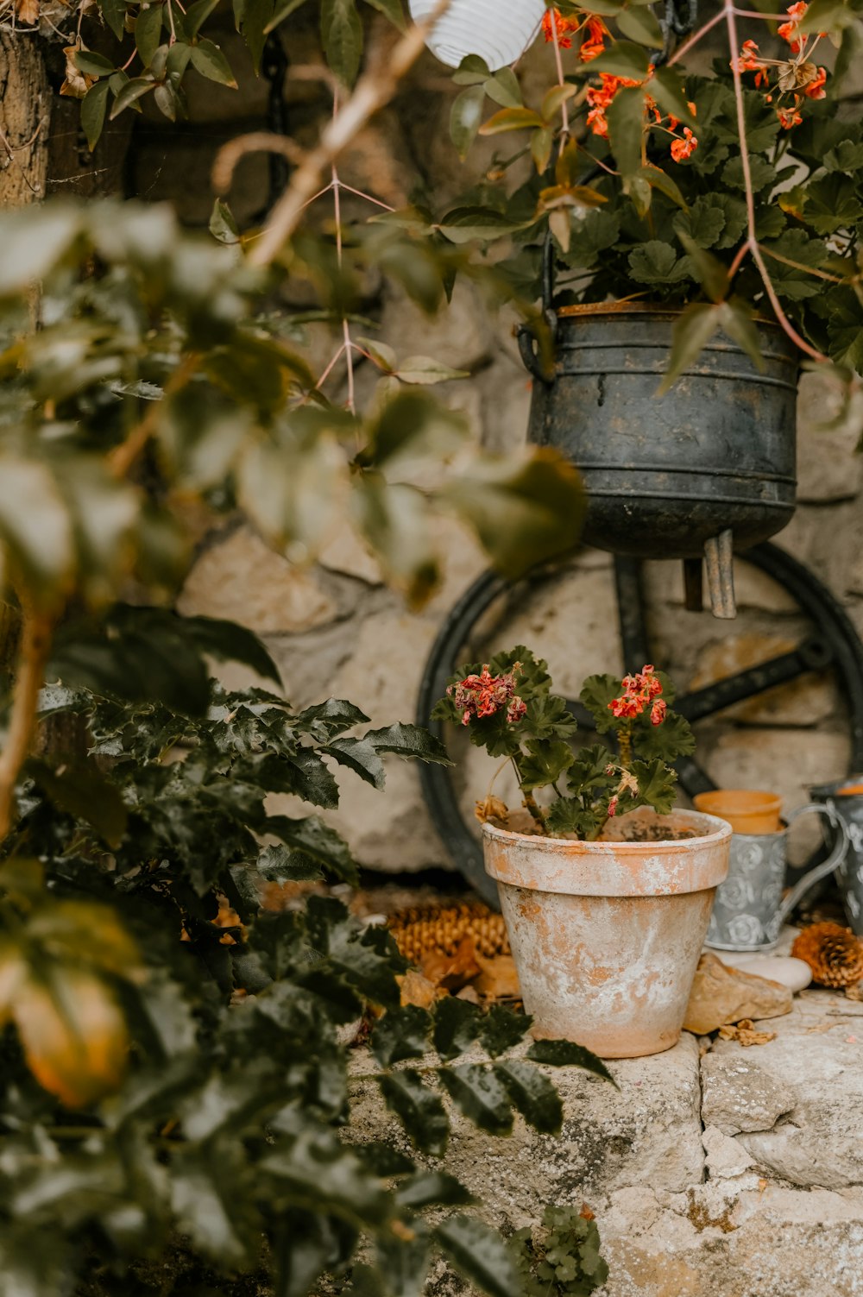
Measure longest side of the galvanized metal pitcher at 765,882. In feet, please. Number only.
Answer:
0.6
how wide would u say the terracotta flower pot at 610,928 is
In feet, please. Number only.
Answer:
0.6
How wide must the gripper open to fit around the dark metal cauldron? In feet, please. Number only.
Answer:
0.8
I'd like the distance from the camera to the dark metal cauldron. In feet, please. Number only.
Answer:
4.0
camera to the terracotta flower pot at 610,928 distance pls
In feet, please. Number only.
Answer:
3.9
